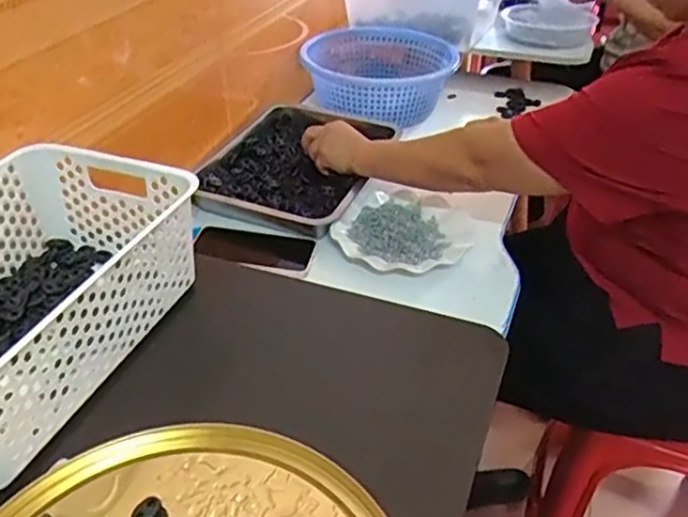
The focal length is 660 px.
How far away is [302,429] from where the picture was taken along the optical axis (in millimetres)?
716

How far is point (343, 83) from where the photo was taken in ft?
3.743

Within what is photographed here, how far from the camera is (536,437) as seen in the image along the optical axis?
4.534 feet

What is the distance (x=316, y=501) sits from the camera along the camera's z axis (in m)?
0.459

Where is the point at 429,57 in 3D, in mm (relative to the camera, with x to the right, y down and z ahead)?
(169, -397, 1309)

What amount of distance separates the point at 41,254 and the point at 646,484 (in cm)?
118.3

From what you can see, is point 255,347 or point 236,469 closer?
point 236,469

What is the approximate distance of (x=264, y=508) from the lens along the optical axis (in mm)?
457

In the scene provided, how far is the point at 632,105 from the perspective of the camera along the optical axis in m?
0.680

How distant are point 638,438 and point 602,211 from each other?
37.5cm

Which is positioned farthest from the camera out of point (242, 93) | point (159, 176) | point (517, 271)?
point (242, 93)

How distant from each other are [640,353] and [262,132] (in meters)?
0.678

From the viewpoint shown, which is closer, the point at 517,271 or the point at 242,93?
the point at 517,271

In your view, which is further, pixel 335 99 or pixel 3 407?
pixel 335 99

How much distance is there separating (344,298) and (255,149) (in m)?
0.477

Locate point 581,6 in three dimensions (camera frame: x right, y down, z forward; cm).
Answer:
(54.1, -57.4, 150.6)

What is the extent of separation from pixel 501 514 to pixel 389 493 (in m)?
0.681

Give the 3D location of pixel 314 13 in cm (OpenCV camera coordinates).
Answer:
(-5.9, -49.5, 133.9)

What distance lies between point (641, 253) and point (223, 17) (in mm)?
687

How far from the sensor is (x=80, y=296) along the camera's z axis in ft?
1.620

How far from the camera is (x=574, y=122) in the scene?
0.720m

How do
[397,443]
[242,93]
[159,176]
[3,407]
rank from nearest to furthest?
[3,407], [159,176], [397,443], [242,93]

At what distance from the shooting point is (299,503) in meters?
0.458
